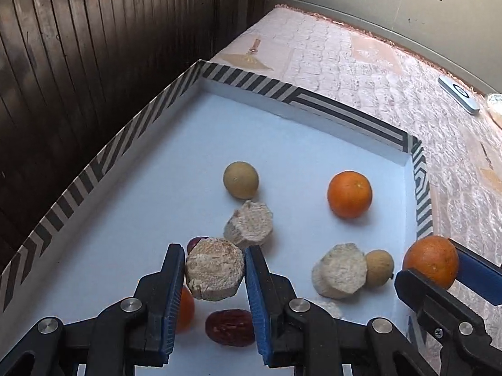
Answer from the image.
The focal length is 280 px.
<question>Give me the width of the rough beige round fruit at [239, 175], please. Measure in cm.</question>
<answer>2.4 centimeters</answer>
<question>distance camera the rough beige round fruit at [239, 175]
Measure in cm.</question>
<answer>18.0 centimeters</answer>
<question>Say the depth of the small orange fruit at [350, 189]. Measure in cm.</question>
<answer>17.0 centimeters</answer>
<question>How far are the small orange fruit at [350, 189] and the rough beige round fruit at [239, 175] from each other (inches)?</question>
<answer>3.0 inches</answer>
